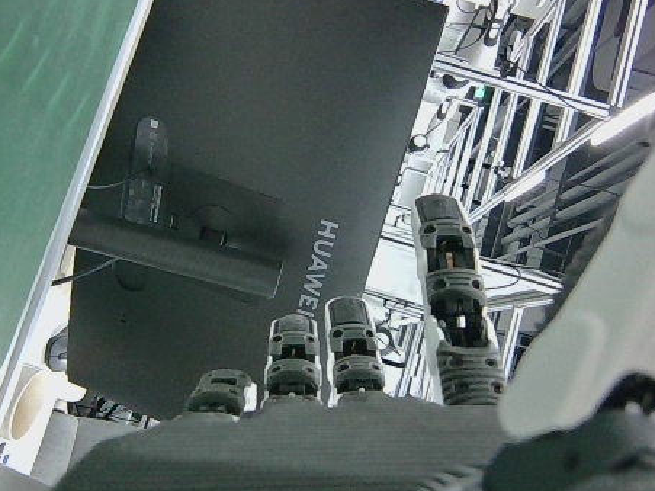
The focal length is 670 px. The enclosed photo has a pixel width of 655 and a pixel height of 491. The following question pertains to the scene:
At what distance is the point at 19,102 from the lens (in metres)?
0.19

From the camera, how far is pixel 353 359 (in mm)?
217

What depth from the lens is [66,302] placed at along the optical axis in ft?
3.34

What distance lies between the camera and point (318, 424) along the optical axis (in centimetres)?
9.6

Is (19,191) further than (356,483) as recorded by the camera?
Yes

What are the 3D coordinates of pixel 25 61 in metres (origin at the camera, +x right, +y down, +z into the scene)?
(-0.085, -0.051, 0.186)

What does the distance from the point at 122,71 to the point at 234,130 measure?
1.253ft

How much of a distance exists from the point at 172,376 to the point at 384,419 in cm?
69.4

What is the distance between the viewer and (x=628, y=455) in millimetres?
65

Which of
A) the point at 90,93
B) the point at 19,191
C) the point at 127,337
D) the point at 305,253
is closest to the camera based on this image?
the point at 19,191

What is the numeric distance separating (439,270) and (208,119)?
0.49 meters

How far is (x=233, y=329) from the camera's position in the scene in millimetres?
710

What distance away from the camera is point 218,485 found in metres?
0.08

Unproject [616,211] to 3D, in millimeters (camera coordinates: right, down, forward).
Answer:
(34, -4, 79)

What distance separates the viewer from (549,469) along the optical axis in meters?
0.07

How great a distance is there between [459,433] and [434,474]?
1.2 centimetres

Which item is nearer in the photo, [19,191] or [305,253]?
[19,191]

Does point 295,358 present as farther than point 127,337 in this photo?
No

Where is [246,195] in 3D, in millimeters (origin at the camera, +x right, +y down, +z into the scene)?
(-80, -49, 659)

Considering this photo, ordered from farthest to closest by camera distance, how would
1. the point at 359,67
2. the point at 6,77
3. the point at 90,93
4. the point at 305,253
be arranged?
the point at 305,253, the point at 359,67, the point at 90,93, the point at 6,77

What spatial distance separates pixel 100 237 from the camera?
0.60 m

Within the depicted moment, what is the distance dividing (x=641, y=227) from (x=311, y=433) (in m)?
0.05
